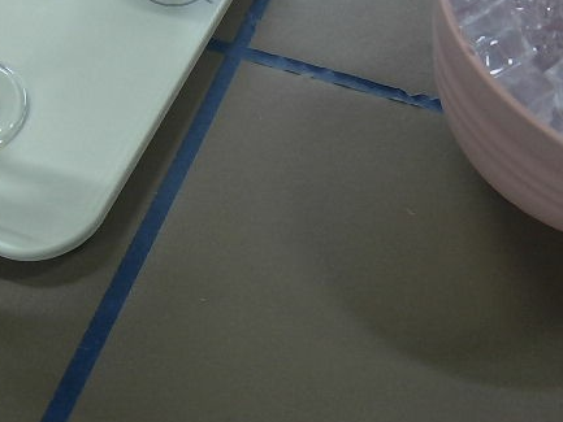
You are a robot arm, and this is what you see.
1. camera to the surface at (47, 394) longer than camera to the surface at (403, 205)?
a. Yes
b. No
b
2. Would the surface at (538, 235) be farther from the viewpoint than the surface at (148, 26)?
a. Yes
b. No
b
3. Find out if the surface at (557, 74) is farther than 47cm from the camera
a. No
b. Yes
a
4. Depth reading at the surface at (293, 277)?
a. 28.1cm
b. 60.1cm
a
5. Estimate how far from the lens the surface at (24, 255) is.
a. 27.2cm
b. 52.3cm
a
